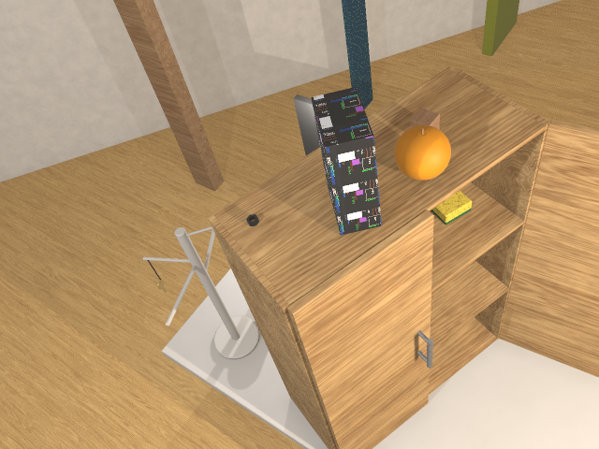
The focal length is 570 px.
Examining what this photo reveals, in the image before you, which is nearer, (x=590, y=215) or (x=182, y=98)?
(x=590, y=215)

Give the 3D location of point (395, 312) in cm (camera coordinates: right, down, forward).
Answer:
(15.7, 14.5, 93.3)

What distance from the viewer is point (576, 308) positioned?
3.877 feet

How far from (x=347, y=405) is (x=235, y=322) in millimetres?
584

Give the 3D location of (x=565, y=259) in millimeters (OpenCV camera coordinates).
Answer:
(509, 67, 1087)

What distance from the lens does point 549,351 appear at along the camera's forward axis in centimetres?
135.5

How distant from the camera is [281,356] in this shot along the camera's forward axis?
1086 mm

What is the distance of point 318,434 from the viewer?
4.373 ft

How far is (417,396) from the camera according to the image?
127.8 cm

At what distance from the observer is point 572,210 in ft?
3.236

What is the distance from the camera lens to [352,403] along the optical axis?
106.6 cm

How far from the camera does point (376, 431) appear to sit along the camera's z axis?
125.7 centimetres

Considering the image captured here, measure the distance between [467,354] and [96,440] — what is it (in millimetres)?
1713

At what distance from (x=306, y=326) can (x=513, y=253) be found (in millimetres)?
566

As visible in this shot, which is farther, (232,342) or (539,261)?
(232,342)

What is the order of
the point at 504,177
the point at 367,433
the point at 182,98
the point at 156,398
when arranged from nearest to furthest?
the point at 504,177
the point at 367,433
the point at 156,398
the point at 182,98

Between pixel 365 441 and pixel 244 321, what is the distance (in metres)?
0.483
